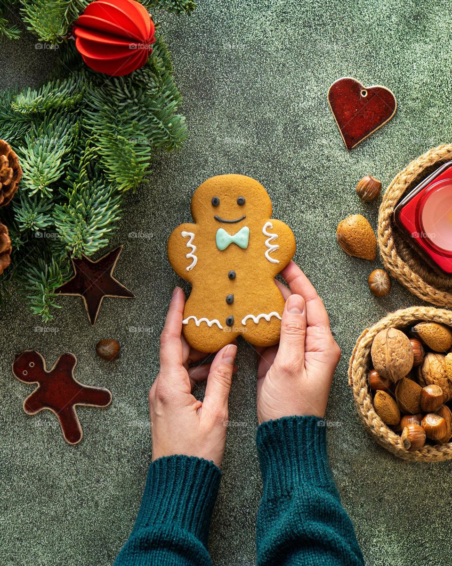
<question>How wide is the red ceramic heart ornament at pixel <359, 108> where the fingers would close on it? I need it in cm. Number only.</question>
<answer>6</answer>
<question>How wide is the ribbed knit cuff at pixel <180, 494> where the fingers would close on it? I need it in cm. Number only.</question>
<answer>7</answer>
<question>How wide is the gingerbread man cookie at pixel <230, 263> where the fingers would close on it? I need it in cm. Number only.</question>
<answer>10</answer>
<question>What depth would a depth sensor at the camera report for the gingerbread man cookie at pixel <230, 263>? I need it in cm. Number only.</question>
<answer>56</answer>
